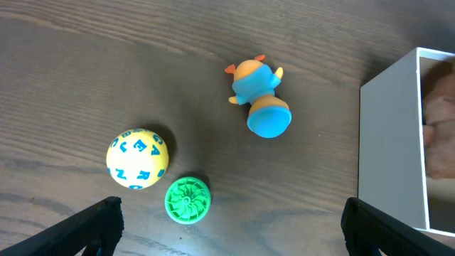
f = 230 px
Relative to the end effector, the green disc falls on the left.
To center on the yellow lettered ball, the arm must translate left.
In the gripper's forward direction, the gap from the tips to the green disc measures 0.126 m.
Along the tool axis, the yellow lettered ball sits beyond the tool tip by 0.125 m.
